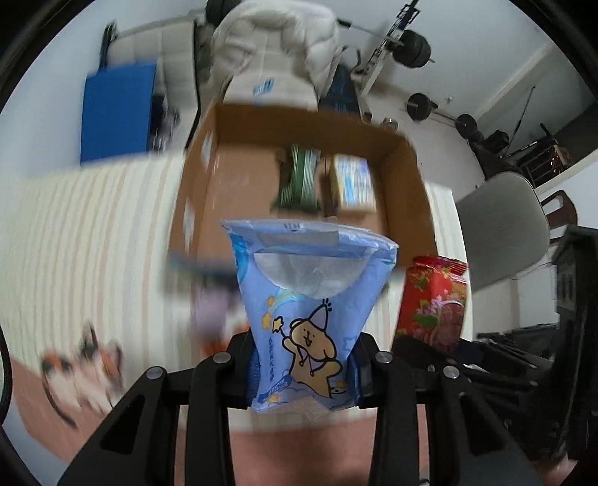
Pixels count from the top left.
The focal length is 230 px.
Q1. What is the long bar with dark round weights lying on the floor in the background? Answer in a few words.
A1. a barbell

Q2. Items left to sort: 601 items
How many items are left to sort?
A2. There are 601 items left to sort.

Q3. What's the camera depth reading for the spot at pixel (x=138, y=114)? [meters]
A3. The camera is 0.504 m from the spot at pixel (x=138, y=114).

Q4. Is distance camera to the box at (x=299, y=123) smaller than 0.1 m?
A4. No

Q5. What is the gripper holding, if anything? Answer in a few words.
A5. a light blue plastic packet

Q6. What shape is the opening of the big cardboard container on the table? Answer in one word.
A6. Rectangular

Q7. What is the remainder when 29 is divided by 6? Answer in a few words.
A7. the remainder is 5

Q8. Quick one: depth of the blue pack at (x=305, y=299)? [meters]
A8. About 0.079 m from the camera.

